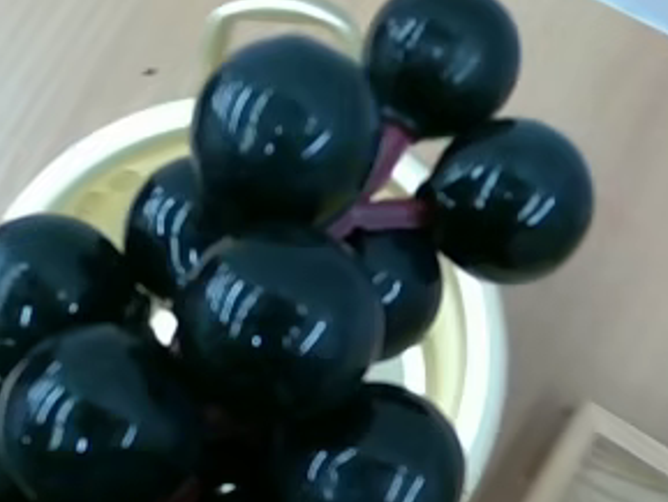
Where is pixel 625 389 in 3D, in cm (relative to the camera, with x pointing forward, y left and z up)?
(32.1, -10.4, -5.0)

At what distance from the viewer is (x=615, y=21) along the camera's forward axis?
1.189 ft

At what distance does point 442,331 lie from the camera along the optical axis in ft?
0.859

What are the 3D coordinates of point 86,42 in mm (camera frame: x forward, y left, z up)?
(380, 104, 86)

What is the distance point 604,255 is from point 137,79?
0.650 feet

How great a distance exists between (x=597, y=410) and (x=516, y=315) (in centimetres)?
5.0

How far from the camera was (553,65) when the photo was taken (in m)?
0.360

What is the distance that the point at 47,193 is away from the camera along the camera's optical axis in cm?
28.2

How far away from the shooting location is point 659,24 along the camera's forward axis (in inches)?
14.12

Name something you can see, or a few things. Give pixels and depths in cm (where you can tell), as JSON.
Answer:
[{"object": "grapes", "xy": [250, 343]}, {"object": "pot", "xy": [468, 373], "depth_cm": 25.6}]

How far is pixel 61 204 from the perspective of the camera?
0.283 metres

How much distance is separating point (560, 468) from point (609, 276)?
80mm

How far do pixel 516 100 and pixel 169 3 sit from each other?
149mm

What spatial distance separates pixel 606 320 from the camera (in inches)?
12.95

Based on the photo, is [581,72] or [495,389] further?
[581,72]

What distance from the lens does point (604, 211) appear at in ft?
1.119
